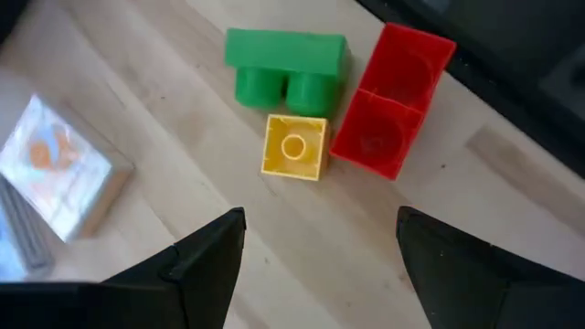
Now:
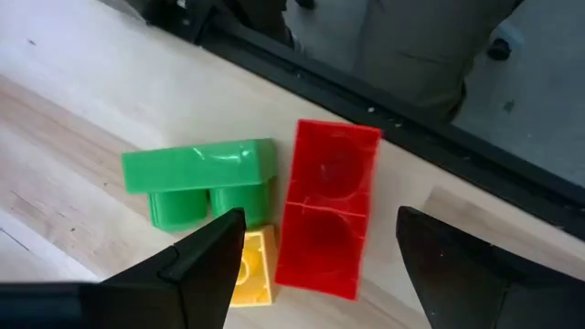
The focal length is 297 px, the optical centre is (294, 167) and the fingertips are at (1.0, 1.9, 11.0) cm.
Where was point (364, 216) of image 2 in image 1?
[422, 114]
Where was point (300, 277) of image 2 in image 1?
[352, 152]
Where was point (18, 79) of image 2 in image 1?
out of view
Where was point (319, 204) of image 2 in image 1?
[385, 96]
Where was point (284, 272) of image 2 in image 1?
[341, 145]
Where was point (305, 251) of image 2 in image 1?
[361, 131]
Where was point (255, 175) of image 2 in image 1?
[334, 67]
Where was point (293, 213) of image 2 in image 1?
[361, 99]
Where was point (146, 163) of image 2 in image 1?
[246, 39]
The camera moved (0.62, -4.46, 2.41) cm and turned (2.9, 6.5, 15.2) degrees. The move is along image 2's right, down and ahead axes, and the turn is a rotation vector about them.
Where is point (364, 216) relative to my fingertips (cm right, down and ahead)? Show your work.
Match in image 1: (422, 114)
Lens distortion: small
Without the rotation = (422, 114) rotated by (-2.9, -6.5, -15.2) degrees = (368, 105)
Parallax in y = 105 - 216 = -111 px
Pixels from centre = 105 - 167 = -62 px
Depth = (focal length × move down - pixels from centre × move ahead) / parallax = (297 × (-4.46) - (-62) × 2.41) / (-111) = (-1324.62 - (-149.42)) / (-111) = -1175.2 / (-111) = 10.6 cm
Right of the camera = (x - centre x) × depth / focal length = (364 - 294) × 10.6 / 297 = 2.5 cm
Down from the camera = (y - centre y) × depth / focal length = (216 - 167) × 10.6 / 297 = 1.7 cm
From the fingertips = (right, down, depth) - fingertips = (2.5, 1.7, 10.6) - (1.0, 1.9, 11.0) = (1.5, -0.2, -0.4) cm
Would closing now pinch that exact spot? yes
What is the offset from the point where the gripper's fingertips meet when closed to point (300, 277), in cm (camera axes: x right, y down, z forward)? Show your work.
Match in image 1: (352, 152)
Lens distortion: small
Without the rotation = (352, 152) rotated by (-2.9, -6.5, -15.2) degrees = (314, 157)
Parallax in y = 157 - 277 = -120 px
Pixels from centre = 157 - 167 = -10 px
Depth = (focal length × move down - pixels from centre × move ahead) / parallax = (297 × (-4.46) - (-10) × 2.41) / (-120) = (-1324.62 - (-24.1)) / (-120) = -1300.52 / (-120) = 10.8 cm
Right of the camera = (x - centre x) × depth / focal length = (300 - 294) × 10.8 / 297 = 0.2 cm
Down from the camera = (y - centre y) × depth / focal length = (277 - 167) × 10.8 / 297 = 4.0 cm
From the fingertips = (right, down, depth) - fingertips = (0.2, 4.0, 10.8) - (1.0, 1.9, 11.0) = (-0.8, 2.1, -0.2) cm
Would closing now pinch that exact spot? no
